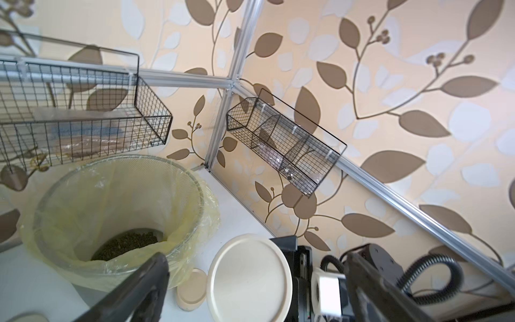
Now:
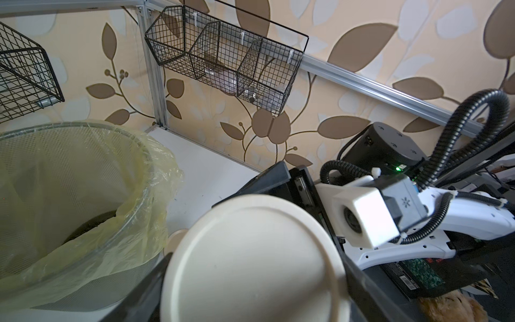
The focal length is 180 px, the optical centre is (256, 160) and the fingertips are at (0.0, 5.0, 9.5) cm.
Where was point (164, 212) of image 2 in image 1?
[196, 250]
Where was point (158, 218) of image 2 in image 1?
[192, 253]
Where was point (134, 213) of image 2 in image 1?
[182, 243]
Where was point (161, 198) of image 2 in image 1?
[200, 238]
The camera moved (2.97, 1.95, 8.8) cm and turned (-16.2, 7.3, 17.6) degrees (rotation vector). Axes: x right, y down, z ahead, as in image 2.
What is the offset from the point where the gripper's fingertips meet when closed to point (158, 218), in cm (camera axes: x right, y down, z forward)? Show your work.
In image 1: (192, 253)
Lens distortion: small
With the camera's turn undone = (192, 253) rotated by (16.2, -7.3, -17.6) degrees = (196, 215)
Disparity in x = 196 - 158 = 38 px
Pixels from centre = 196 - 256 = -60 px
Depth = (focal length · move right - pixels from centre · move ahead) / disparity = (180 · 2.97 - (-60) · 8.8) / 38 = (534.6 - (-528)) / 38 = 1062.6 / 38 = 28.0 cm
Right of the camera ≈ -15.4 cm
Down from the camera ≈ 8.4 cm
From the fingertips = (right, down, depth) - fingertips = (-15.4, 8.4, 28.0) - (0.0, 5.0, 9.5) = (-15.4, 3.4, 18.5) cm
Would closing now pinch that exact spot? no
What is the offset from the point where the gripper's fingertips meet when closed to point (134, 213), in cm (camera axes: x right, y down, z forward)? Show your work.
In image 1: (182, 243)
Lens distortion: small
With the camera's turn undone = (182, 243) rotated by (16.2, -7.3, -17.6) degrees = (183, 211)
Disparity in x = 183 - 134 = 49 px
Pixels from centre = 183 - 256 = -73 px
Depth = (focal length · move right - pixels from centre · move ahead) / disparity = (180 · 2.97 - (-73) · 8.8) / 49 = (534.6 - (-642.4)) / 49 = 1177 / 49 = 24.0 cm
Right of the camera ≈ -16.4 cm
Down from the camera ≈ 6.6 cm
From the fingertips = (right, down, depth) - fingertips = (-16.4, 6.6, 24.0) - (0.0, 5.0, 9.5) = (-16.4, 1.6, 14.5) cm
Would closing now pinch that exact spot? no
